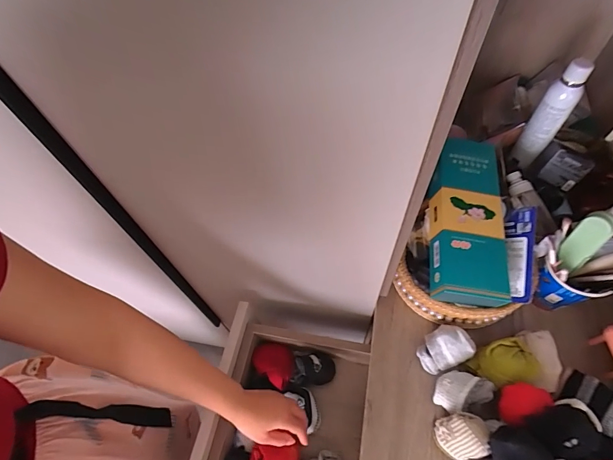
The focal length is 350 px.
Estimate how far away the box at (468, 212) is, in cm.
56.7
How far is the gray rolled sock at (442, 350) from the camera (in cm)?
54.6
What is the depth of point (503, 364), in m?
0.50
